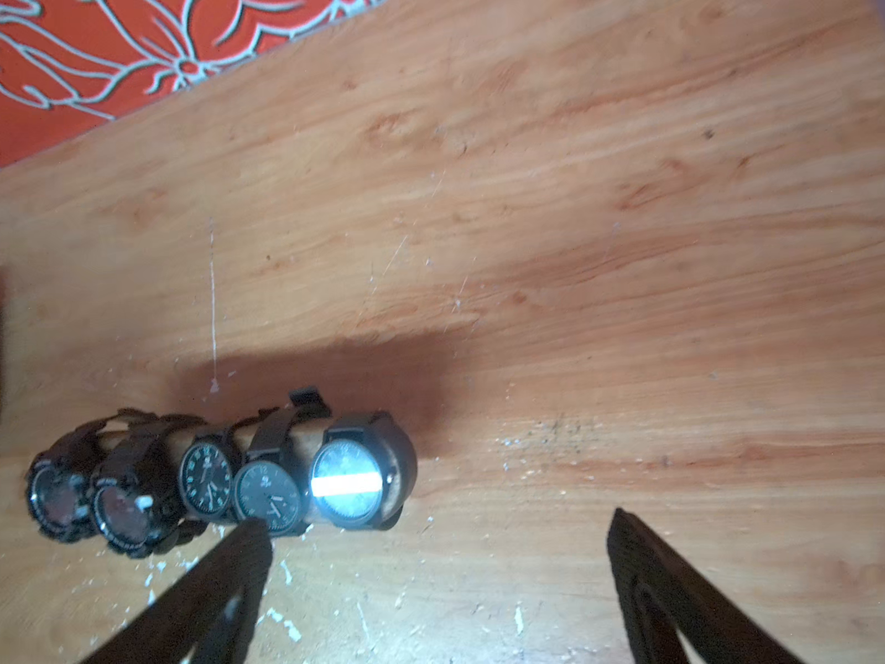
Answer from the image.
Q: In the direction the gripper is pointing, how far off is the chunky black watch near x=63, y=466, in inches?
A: 4.1 inches
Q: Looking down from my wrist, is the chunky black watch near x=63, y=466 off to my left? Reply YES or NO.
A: YES
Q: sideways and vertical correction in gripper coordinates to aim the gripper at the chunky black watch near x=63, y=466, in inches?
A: left by 9.3 inches and down by 3.5 inches
